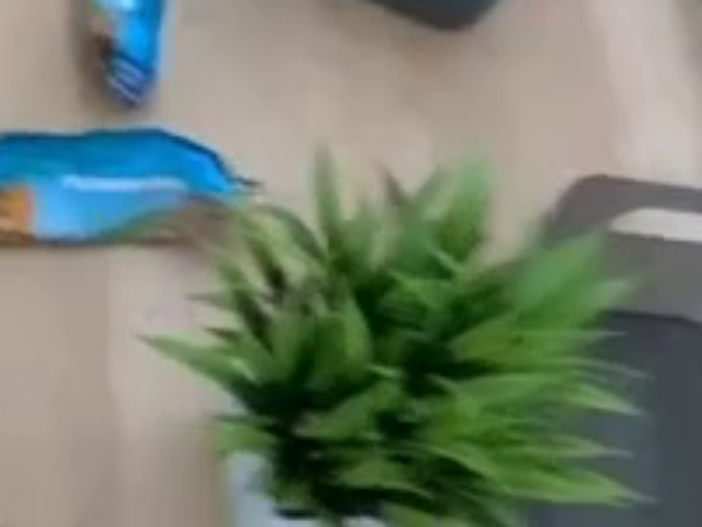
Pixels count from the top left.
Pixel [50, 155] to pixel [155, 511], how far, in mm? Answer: 134 mm.
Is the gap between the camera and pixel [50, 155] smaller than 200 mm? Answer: No.
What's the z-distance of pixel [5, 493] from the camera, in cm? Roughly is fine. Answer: 37 cm.
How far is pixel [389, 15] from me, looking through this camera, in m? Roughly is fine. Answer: 0.53 m.
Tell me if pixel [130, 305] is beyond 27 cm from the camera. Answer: Yes.
